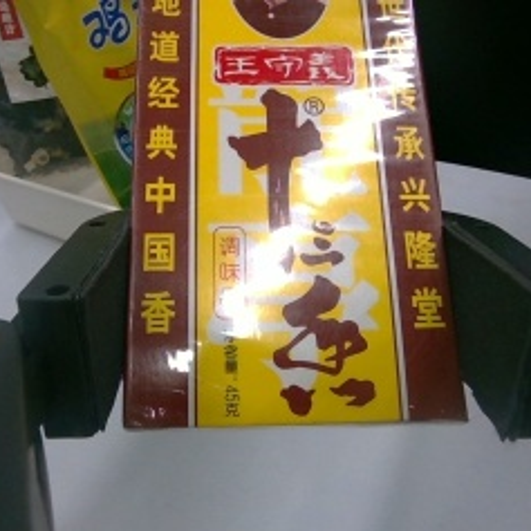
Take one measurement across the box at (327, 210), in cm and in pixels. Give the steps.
Real size ≈ 5.4 cm
Edges: (135, 215), (440, 208)
Size in the image = √((440 − 135)² + (215 − 208)²) = 305 px
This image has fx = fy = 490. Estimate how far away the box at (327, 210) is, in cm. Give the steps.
Distance from the camera = focal length × real size ÷ size in the image = 490 × 5.4 ÷ 305 = 8.7 cm
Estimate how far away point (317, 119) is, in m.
0.091
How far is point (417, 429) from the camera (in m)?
0.211
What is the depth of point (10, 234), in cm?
34.3
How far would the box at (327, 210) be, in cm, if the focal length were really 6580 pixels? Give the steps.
Distance from the camera = focal length × real size ÷ size in the image = 6580 × 5.4 ÷ 305 = 116.5 cm
